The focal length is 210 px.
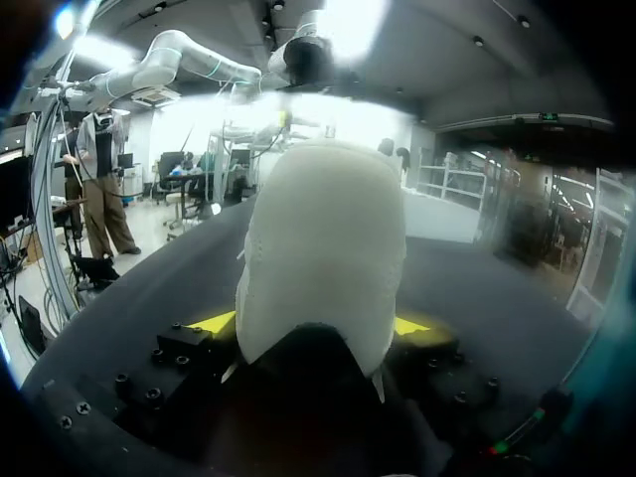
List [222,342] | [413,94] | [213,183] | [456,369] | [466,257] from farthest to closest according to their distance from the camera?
[413,94] → [213,183] → [466,257] → [222,342] → [456,369]

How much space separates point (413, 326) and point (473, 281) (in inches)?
10.17

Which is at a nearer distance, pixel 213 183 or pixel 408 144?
pixel 213 183

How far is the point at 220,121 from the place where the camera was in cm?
167.9

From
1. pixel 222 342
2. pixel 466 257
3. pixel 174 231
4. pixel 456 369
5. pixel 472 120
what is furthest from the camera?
pixel 472 120

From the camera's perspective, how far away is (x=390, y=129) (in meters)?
4.112

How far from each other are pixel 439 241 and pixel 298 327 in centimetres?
48.8

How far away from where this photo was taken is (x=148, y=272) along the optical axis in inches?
6.99

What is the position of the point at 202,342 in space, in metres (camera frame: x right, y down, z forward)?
(-0.041, 0.039, 0.065)

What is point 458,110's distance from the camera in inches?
118.50

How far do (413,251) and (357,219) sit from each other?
12.98 inches

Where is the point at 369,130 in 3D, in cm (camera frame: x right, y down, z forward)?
(128.4, -242.5, 409.5)

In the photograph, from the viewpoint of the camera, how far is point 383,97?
3.809 meters

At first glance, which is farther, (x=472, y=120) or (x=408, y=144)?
(x=408, y=144)

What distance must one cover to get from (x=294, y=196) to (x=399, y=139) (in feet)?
16.956

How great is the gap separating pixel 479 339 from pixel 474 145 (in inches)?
212.88

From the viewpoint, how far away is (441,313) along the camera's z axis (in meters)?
0.176

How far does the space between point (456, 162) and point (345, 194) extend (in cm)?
458.9

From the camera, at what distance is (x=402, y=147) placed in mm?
4214

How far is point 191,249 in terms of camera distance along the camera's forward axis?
0.819ft

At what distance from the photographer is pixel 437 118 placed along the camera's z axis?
12.190 feet

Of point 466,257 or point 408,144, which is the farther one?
point 408,144

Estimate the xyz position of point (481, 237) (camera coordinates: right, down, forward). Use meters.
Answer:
(2.649, -0.044, 2.482)
